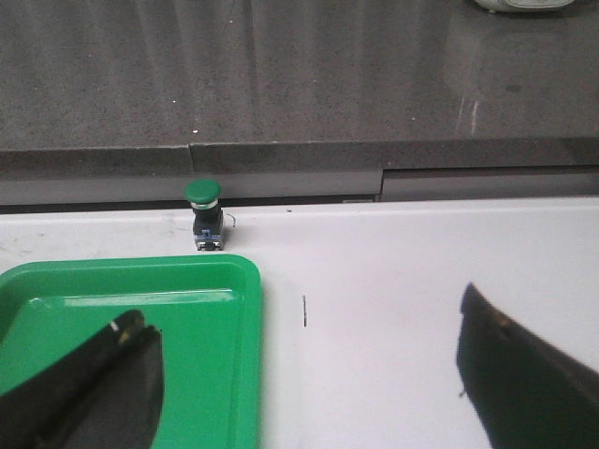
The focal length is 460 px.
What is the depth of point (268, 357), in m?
0.41
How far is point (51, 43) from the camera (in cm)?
75.7
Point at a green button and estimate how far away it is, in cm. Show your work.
Pixel: (202, 191)
Opposite edges: (185, 192), (219, 192)
Span in the image = 219 − 185 = 34 px
Actual span ≈ 3.5 cm
Depth = focal length × actual span / span in the image = 460 × 3.5 / 34 = 47.4 cm
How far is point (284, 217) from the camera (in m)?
0.56
